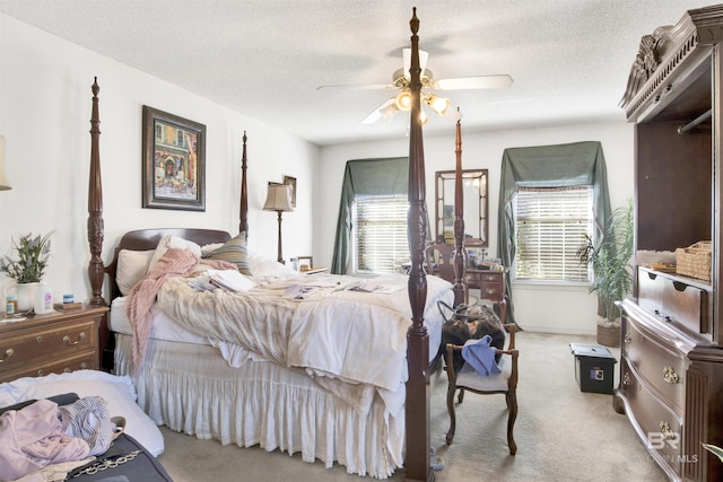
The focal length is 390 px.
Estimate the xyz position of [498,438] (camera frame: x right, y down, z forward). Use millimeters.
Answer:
(860, 1239, 2445)

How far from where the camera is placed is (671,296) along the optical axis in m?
2.04

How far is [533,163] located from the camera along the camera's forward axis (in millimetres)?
5039

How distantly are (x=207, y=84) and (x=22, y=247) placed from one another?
6.45ft

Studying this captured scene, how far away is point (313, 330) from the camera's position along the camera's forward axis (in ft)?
6.88

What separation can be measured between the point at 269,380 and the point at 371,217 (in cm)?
394

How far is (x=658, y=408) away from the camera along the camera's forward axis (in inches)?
80.4

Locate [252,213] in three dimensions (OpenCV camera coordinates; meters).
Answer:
(-1.30, -0.32, 4.64)

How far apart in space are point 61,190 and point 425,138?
14.0ft

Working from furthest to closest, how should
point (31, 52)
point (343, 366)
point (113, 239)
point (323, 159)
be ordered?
point (323, 159) > point (113, 239) > point (31, 52) > point (343, 366)

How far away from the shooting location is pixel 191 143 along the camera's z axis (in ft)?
12.3

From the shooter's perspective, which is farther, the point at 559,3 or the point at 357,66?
the point at 357,66

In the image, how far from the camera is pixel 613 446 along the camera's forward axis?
2344mm

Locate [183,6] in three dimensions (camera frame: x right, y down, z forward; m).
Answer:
(-1.05, -1.38, 2.30)

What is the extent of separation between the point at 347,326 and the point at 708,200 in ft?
7.43

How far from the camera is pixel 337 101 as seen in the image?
395 cm

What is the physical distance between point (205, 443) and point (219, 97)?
3.08 metres

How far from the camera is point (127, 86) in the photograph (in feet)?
10.3

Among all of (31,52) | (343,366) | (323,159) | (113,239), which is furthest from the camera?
(323,159)

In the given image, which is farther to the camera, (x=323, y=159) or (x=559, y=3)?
(x=323, y=159)

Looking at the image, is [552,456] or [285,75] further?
[285,75]

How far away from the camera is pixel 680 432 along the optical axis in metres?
1.77

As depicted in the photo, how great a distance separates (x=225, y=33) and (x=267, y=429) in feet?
8.33
